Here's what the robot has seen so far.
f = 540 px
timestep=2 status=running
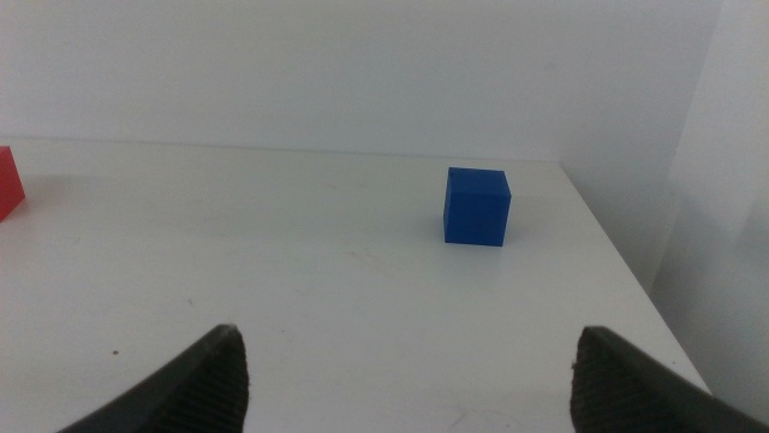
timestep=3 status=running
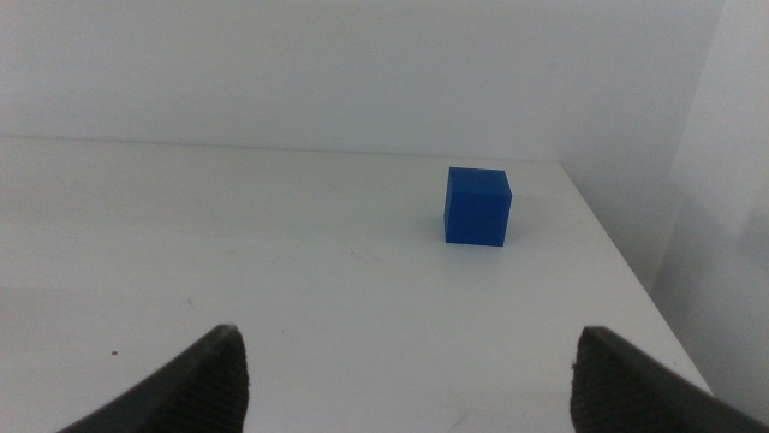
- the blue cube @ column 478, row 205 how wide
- Roughly 53 mm.
